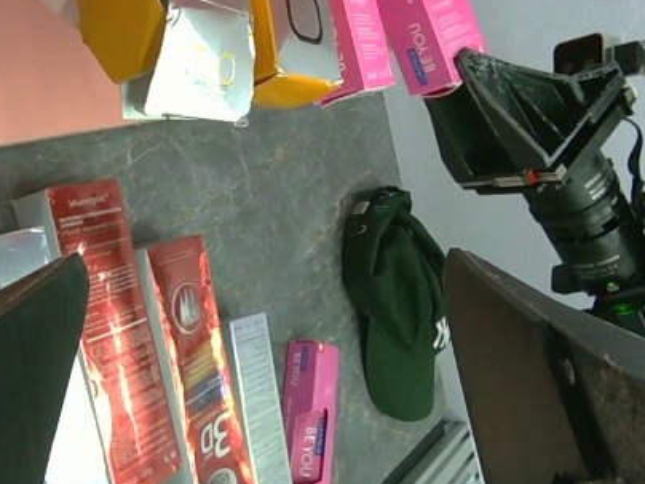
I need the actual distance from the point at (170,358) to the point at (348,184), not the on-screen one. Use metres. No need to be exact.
0.37 m
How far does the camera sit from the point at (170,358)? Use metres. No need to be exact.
0.42 m
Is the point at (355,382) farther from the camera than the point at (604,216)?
yep
